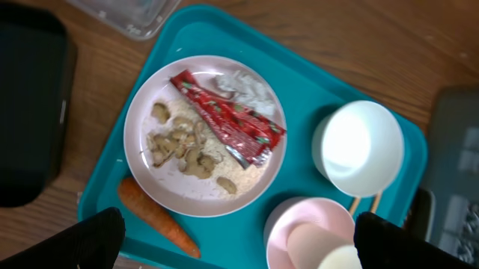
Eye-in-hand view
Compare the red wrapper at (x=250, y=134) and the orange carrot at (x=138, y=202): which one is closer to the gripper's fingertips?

the red wrapper

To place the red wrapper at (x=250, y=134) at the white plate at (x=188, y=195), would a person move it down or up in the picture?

down

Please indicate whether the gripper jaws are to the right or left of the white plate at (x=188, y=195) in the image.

right

